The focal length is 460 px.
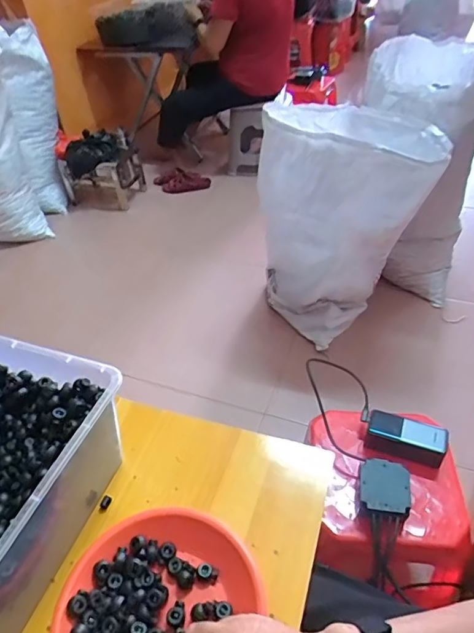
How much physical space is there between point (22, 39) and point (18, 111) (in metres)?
0.267

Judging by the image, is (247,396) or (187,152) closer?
(247,396)

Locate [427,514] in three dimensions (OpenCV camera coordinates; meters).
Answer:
(0.295, 0.307, 0.720)

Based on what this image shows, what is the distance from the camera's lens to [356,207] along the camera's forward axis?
3.554 feet

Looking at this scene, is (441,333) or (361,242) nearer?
(361,242)

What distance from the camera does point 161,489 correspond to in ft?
1.805

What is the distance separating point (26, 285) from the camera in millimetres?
1685

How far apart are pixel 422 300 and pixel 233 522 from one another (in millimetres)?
1026

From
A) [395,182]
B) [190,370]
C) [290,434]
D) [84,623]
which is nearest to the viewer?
[84,623]

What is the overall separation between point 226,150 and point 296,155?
100.9cm

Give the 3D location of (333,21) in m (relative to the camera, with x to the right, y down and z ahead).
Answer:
(0.388, -1.191, 1.876)

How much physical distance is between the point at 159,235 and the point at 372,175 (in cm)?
107.0

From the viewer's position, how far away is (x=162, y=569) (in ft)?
1.569

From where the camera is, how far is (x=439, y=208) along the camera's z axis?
153.2cm

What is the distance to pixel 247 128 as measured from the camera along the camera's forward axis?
1.763 meters

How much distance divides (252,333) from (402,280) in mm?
482

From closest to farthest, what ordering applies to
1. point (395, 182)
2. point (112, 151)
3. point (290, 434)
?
point (395, 182) → point (290, 434) → point (112, 151)

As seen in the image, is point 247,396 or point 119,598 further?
point 247,396

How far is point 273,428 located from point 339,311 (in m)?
0.381

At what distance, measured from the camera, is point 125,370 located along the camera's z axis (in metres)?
1.255

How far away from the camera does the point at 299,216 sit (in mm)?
1121

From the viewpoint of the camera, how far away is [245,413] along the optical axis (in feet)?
3.910

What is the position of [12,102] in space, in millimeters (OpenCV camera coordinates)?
(-706, -671, 1463)
